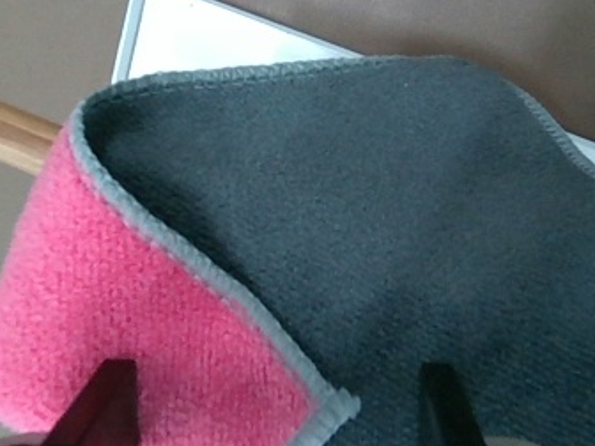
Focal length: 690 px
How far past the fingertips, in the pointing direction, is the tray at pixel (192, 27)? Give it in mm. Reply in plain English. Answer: In the gripper's forward direction, the gap from the tips to the tray at pixel (192, 27) measures 109 mm.
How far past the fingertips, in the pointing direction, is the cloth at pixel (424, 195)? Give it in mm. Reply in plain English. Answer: In the gripper's forward direction, the gap from the tips to the cloth at pixel (424, 195) measures 19 mm.
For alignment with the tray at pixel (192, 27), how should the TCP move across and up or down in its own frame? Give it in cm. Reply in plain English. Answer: To center the tray at pixel (192, 27) on the tool axis, the gripper moves 4.0 cm to the left and 9.3 cm up.
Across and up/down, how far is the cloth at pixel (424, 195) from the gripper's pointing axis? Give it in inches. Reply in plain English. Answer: The sideways and vertical offset from the gripper's axis to the cloth at pixel (424, 195) is 1.5 in to the right and 1.7 in up.
